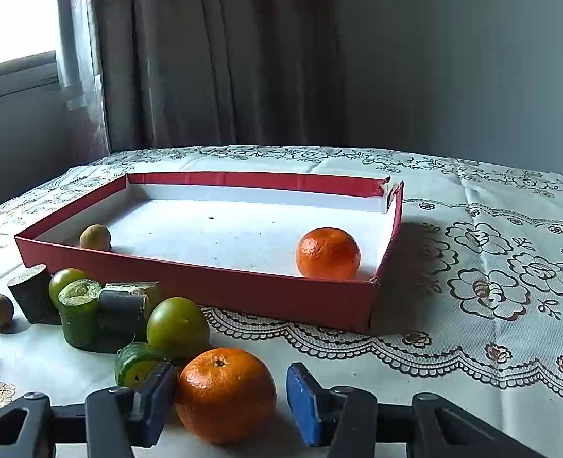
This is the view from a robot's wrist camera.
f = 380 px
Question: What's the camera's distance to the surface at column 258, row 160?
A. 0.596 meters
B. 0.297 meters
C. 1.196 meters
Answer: A.

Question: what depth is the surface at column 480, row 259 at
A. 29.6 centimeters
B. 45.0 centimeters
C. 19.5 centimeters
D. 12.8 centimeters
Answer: A.

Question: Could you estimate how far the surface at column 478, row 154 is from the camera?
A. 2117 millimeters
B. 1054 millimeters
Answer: B.

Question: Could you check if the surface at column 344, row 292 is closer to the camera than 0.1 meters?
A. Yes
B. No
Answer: B.

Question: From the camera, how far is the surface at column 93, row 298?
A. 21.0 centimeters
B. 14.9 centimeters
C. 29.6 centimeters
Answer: A.

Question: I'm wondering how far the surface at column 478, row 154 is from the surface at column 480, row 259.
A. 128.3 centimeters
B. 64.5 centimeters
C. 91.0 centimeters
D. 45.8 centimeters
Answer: C.

